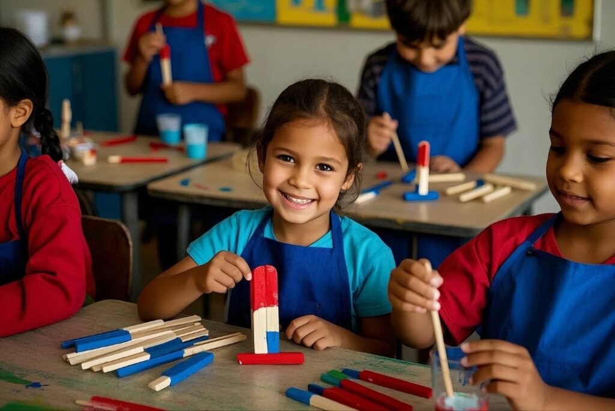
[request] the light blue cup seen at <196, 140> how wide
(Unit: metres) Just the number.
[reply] 0.05
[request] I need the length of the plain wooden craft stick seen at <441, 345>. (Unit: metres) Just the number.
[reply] 0.16
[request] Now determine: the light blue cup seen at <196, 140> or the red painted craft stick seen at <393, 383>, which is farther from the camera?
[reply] light blue cup
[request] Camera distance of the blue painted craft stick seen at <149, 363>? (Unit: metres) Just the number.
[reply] 1.67
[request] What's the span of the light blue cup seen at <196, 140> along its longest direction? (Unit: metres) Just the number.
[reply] 0.09
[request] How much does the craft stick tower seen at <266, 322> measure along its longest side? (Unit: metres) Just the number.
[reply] 0.14
